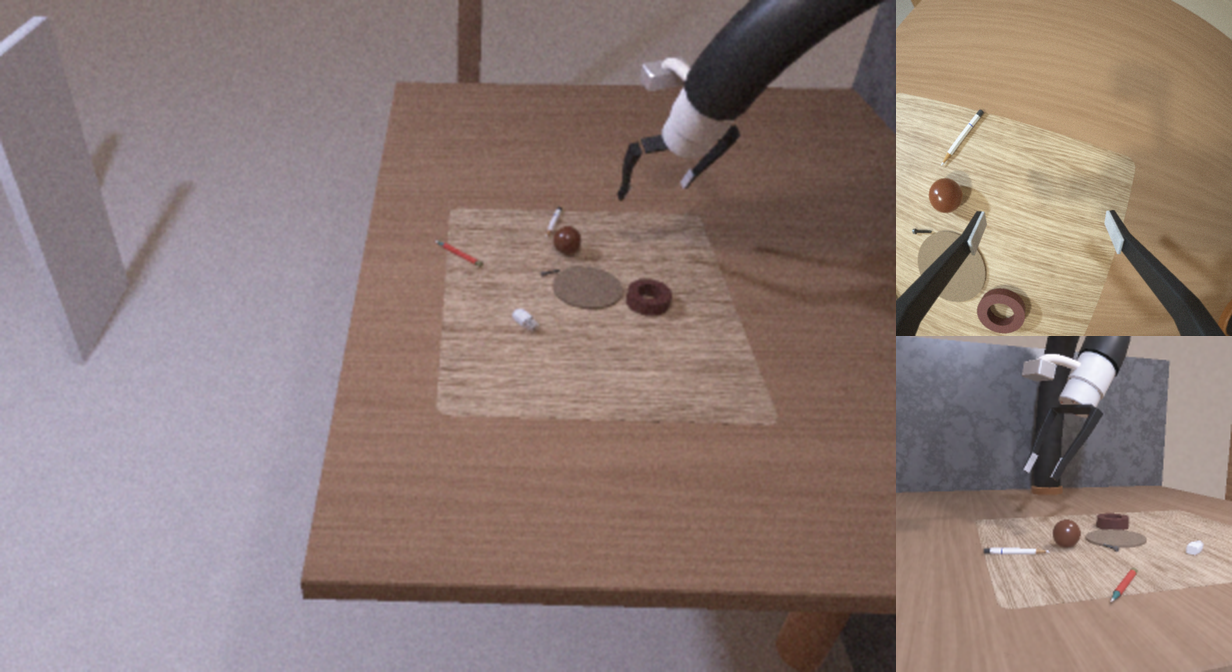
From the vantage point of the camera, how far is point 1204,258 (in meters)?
0.254

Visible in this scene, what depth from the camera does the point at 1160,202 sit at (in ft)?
0.847

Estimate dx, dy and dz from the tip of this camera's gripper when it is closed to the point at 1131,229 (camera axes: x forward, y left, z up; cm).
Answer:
(10.2, -9.9, -4.2)

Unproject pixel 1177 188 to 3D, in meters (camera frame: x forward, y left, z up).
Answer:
(0.266, -0.165, -0.029)

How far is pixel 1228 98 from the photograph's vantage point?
1.073 feet

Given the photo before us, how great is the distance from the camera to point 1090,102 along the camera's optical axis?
0.886 ft

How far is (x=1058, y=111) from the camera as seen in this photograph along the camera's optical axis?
0.261 meters

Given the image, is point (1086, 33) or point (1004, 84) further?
point (1086, 33)

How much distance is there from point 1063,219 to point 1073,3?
39.0 centimetres

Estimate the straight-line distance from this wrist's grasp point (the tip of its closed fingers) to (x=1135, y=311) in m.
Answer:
0.214

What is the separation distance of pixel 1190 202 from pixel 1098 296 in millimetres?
189

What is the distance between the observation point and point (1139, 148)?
0.268 m

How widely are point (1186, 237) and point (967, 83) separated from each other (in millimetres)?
386

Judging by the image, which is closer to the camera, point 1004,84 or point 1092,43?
point 1004,84

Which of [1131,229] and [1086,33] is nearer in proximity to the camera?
[1131,229]

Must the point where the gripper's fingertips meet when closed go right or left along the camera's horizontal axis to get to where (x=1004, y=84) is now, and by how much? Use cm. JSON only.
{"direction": "left", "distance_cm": 6.8}

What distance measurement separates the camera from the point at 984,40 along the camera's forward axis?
0.269 meters

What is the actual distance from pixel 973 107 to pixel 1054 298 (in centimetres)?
26.4

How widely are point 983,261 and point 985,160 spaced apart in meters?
0.122

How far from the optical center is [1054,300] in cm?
21.5

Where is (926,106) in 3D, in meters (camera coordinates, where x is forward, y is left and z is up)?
(0.236, 0.193, 0.088)

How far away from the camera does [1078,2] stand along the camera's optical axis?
1.032ft

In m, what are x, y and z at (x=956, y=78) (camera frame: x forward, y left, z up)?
(0.250, 0.154, 0.130)

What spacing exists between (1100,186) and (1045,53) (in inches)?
8.25

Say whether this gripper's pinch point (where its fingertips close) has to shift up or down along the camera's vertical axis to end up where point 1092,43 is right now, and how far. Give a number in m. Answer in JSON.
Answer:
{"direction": "up", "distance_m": 0.239}
